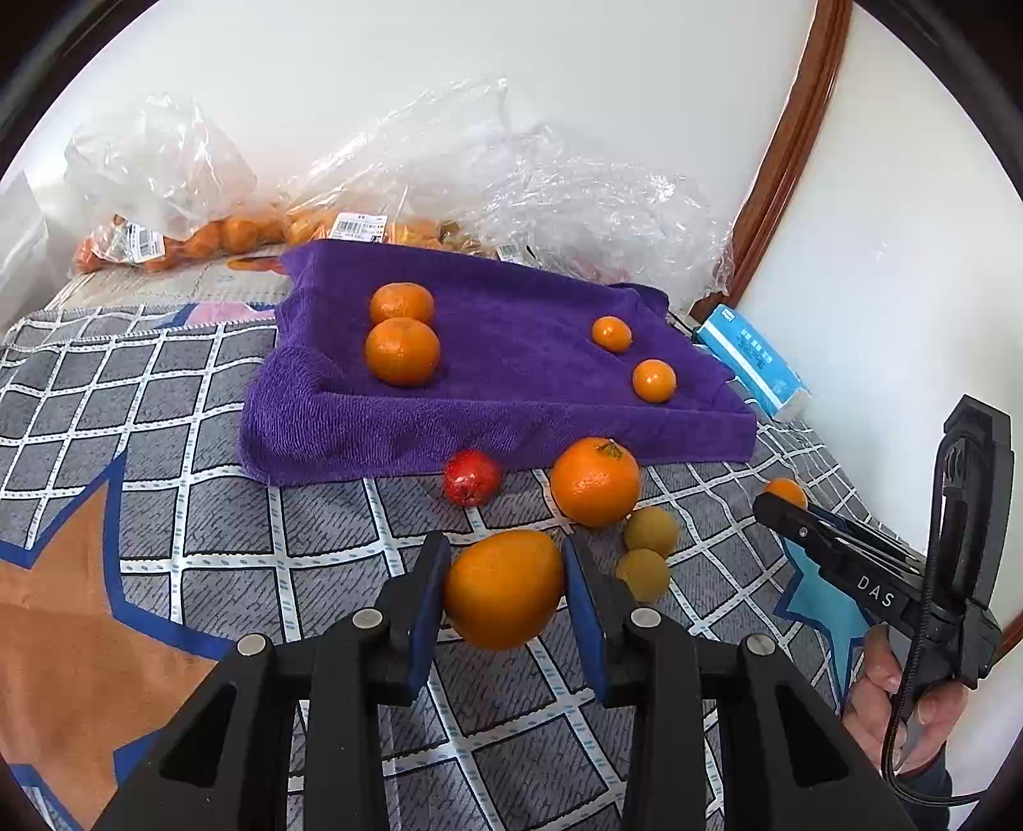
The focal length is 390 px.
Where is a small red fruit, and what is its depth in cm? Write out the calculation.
Position in the image: (472, 477)
Edges: (463, 507), (480, 452)
Span in pixels = sqrt((480 - 463)**2 + (507 - 452)**2) = 58 px
Real span ~ 2.4 cm
Distance = focal length * real span / span in pixels = 390 * 2.4 / 58 = 16.1 cm
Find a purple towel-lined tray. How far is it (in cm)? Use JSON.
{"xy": [384, 435], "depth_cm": 14.9}
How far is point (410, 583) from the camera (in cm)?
8.8
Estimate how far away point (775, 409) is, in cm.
37.4
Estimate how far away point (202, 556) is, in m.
0.104
